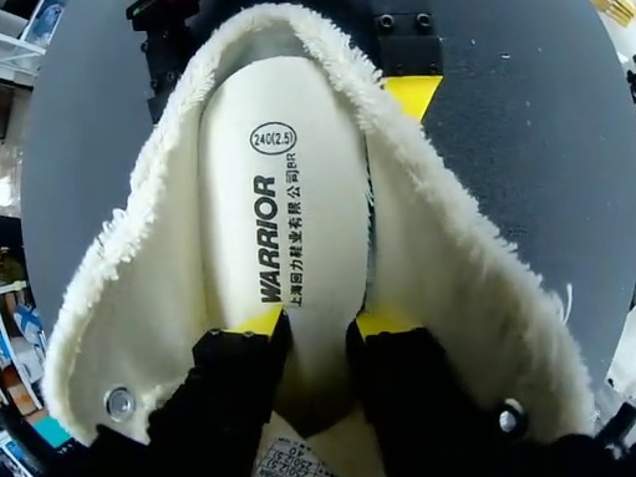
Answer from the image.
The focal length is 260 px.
Give the depth of the surface at (377, 204) relative to the camera. [cm] Round it. Format: JSON -> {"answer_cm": 8}
Which is closer to where the photo was taken from, the surface at (453, 72) or the surface at (383, 142)? Format: JSON -> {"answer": "surface at (383, 142)"}
Does the surface at (489, 207) fall at a range of less than 20 centimeters from the camera? Format: JSON -> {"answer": true}
